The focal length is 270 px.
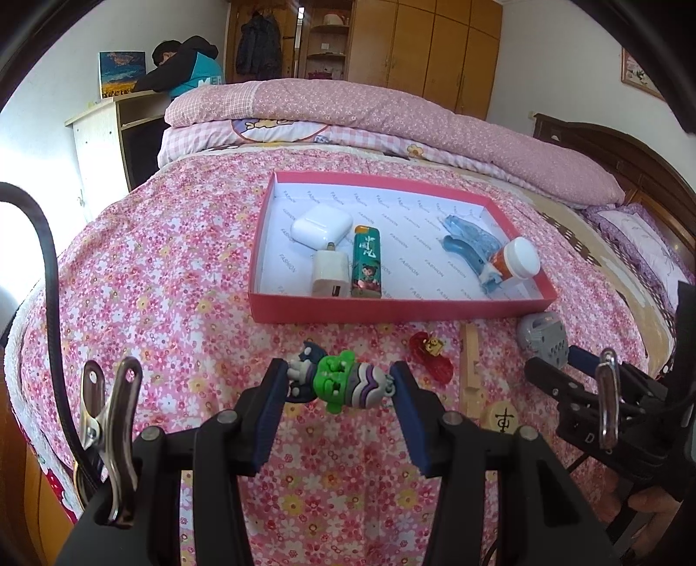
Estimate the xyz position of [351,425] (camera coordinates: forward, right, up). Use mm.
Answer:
(147, 9, -76)

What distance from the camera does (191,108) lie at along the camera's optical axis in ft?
1.785

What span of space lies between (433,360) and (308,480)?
11.2 cm

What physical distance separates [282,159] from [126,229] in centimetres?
29.9

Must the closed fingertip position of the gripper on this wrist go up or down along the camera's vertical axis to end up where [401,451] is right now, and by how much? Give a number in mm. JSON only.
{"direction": "down", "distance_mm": 58}

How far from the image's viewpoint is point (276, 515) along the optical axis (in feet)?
0.353

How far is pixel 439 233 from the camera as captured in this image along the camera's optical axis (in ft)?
0.897

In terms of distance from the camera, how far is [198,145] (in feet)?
1.967

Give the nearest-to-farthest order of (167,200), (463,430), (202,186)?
1. (463,430)
2. (167,200)
3. (202,186)

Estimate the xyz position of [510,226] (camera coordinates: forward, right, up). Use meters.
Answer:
(0.266, 0.211, 0.087)

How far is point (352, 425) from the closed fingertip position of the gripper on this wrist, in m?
0.046

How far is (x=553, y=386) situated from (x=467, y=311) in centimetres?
9.0

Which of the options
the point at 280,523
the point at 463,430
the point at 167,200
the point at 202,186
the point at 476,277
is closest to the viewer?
the point at 463,430

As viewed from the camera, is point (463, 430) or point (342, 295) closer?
point (463, 430)

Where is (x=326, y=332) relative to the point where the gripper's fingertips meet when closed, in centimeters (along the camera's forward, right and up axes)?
(5.4, -0.7, 1.0)

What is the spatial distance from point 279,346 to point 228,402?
51mm

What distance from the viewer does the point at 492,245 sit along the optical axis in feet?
0.833

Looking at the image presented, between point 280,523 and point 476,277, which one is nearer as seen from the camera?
point 280,523

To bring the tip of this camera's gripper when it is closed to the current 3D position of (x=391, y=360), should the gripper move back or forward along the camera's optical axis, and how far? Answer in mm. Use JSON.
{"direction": "forward", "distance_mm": 44}

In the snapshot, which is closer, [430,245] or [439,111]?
[430,245]

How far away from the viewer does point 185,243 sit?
214 millimetres

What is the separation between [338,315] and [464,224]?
7.86 inches

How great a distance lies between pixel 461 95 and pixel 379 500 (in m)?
3.276

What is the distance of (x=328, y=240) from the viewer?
0.215 metres

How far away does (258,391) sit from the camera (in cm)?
9.1

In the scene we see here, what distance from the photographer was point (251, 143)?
0.624 meters

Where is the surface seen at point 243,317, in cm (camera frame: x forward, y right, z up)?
(18.4, -6.7, -1.5)
